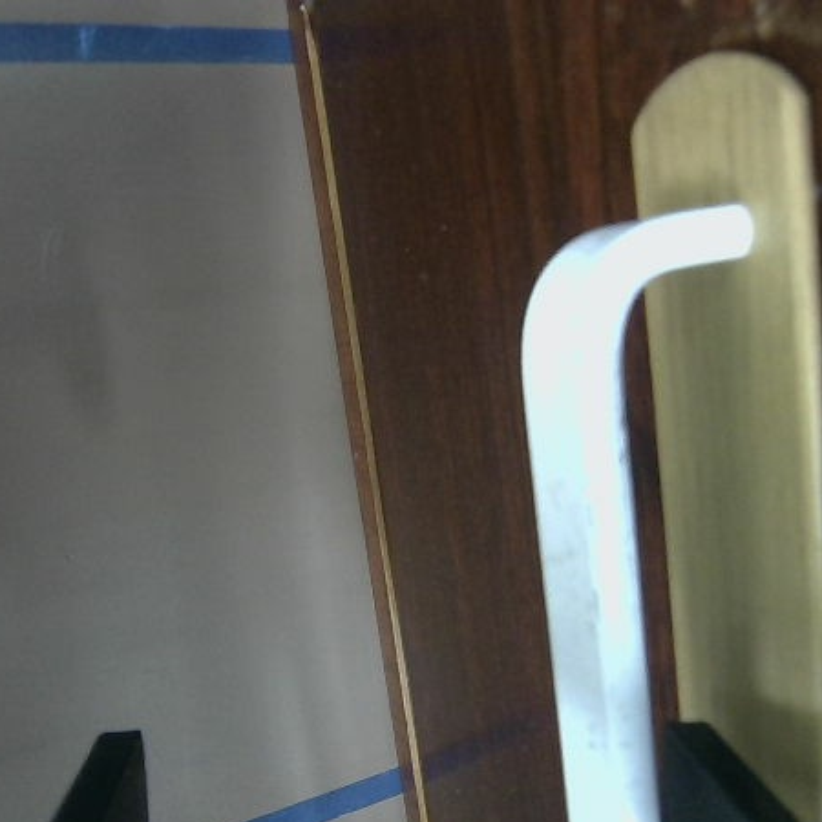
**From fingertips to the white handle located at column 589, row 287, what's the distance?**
It's 0.095 m.

